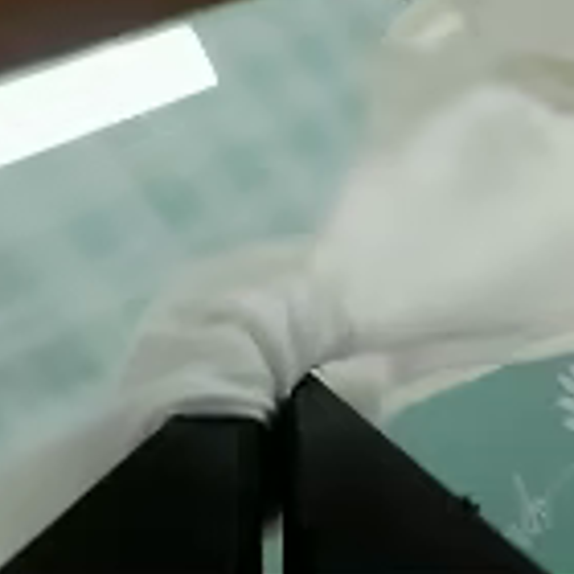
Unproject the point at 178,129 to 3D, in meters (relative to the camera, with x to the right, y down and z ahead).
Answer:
(-0.093, -0.135, 0.840)

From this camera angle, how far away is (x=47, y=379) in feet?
2.214

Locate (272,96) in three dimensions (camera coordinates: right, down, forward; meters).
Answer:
(-0.013, -0.176, 0.901)

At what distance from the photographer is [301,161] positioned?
869 mm

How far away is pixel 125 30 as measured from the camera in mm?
883

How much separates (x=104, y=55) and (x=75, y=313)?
0.266 meters

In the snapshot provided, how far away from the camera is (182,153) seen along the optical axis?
2.712 ft

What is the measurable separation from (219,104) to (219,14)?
120mm

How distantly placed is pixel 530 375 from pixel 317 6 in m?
0.435

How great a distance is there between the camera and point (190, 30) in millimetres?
912

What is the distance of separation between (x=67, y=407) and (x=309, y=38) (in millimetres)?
472

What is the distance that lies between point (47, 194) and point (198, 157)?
138 millimetres

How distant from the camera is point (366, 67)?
0.971 metres

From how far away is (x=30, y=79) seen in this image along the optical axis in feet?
2.663

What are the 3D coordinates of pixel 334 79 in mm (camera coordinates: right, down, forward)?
(45, -200, 944)

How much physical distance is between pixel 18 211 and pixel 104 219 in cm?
6.5

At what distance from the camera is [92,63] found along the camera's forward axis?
0.845 m

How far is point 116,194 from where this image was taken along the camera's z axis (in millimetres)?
779
